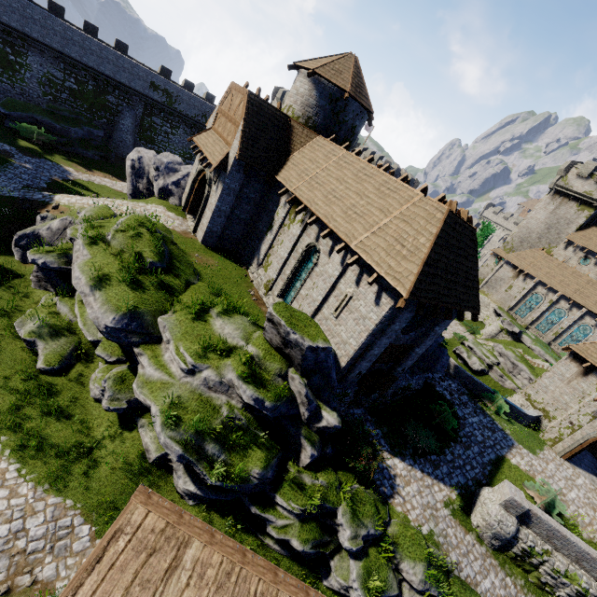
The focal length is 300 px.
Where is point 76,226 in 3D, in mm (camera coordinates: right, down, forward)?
(-11937, -3879, 16016)

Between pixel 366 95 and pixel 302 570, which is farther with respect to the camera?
pixel 366 95

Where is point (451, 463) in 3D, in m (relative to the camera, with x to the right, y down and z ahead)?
(8.53, 9.20, 16.69)

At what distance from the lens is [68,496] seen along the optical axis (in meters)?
9.66

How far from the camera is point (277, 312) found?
10961mm

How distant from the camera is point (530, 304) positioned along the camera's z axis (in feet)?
131

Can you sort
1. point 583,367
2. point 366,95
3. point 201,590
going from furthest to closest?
point 583,367 > point 366,95 > point 201,590

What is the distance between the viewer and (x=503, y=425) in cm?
2017

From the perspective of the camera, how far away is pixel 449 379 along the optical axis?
72.1 ft

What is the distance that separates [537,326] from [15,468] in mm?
50149

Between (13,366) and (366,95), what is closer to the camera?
(13,366)

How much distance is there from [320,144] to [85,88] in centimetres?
3234

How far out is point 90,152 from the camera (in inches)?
1258

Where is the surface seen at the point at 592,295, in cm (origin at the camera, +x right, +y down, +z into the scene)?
(3537, -39, 3588)

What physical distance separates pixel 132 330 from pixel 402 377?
1410cm

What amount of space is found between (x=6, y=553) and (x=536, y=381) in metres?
32.1

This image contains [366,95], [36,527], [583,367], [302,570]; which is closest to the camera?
[36,527]

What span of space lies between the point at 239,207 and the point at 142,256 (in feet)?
25.4

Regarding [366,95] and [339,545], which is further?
[366,95]

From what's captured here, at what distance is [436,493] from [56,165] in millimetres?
38354

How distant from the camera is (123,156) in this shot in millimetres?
37125

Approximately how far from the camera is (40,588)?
27.2 feet

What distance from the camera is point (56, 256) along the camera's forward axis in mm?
14328
